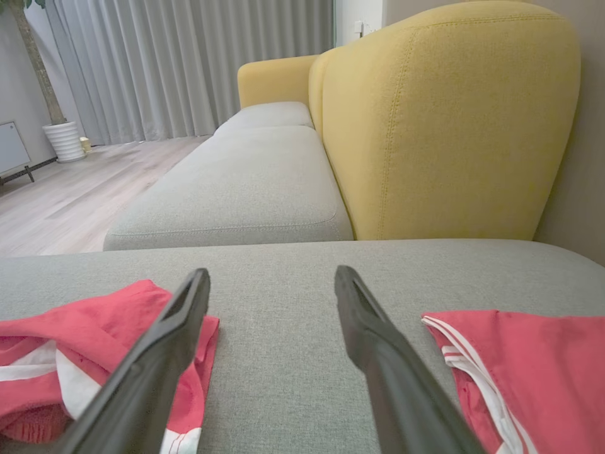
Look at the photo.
camera range gap the surface at 236,87 over the surface at 524,362 = 3.3m
camera range to the surface at 301,260 = 0.4m
estimated 3D distance, the surface at 524,362 to the surface at 167,34 = 4.1m
deeper of the surface at 155,58 and the surface at 43,95 = The surface at 155,58
the surface at 167,34 camera depth = 3.3m
range to the surface at 125,81 = 3.5m
